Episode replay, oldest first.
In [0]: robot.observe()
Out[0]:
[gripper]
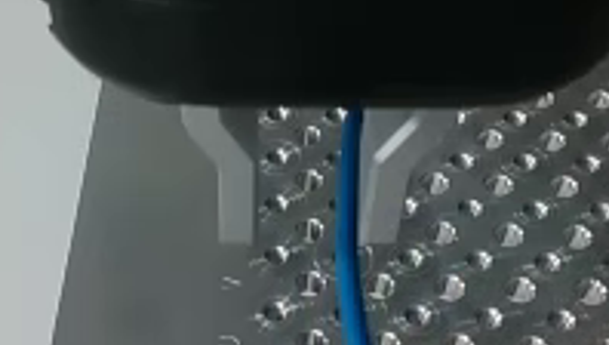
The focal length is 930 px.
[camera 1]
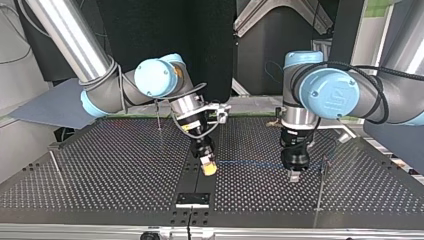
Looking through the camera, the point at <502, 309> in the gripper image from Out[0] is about 27.0 cm away.
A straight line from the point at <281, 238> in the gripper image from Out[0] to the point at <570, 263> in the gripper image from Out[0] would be 8.6 cm long.
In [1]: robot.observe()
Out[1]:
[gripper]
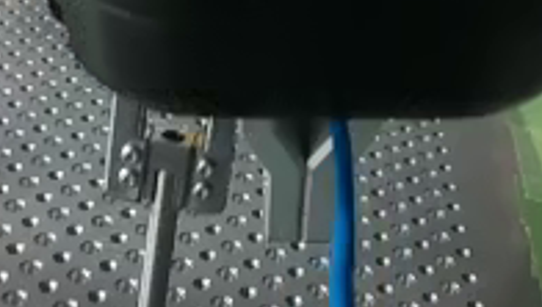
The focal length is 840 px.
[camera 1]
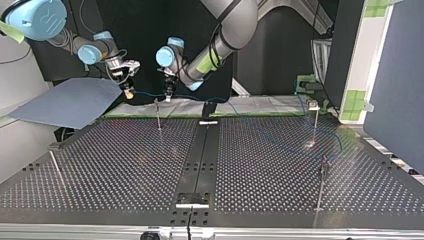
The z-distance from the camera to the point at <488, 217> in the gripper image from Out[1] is 44.0 cm.
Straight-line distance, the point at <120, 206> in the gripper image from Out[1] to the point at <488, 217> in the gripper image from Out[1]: 19.0 cm.
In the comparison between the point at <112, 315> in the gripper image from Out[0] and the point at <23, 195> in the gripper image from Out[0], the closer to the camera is the point at <112, 315> in the gripper image from Out[0].
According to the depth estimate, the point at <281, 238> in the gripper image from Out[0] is 28.3 cm from the camera.
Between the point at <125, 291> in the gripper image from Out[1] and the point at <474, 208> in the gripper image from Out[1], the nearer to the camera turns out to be the point at <125, 291> in the gripper image from Out[1].
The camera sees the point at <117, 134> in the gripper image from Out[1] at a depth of 20.7 cm.
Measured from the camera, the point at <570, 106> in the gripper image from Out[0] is 32.6 cm away.
